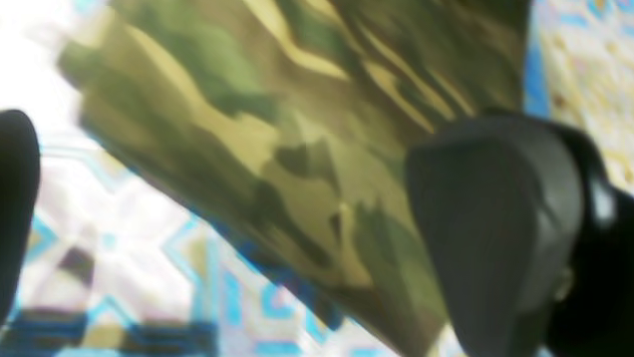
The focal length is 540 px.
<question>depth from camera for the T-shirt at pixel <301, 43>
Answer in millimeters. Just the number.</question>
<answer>262</answer>
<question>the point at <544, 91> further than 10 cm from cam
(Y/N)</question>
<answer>Y</answer>
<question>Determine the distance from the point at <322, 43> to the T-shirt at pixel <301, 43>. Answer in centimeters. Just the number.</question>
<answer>1.1</answer>
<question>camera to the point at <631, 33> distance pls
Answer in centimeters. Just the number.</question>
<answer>35.1</answer>
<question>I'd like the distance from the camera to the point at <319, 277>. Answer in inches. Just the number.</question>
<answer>9.3</answer>
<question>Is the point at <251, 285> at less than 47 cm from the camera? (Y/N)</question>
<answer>Y</answer>
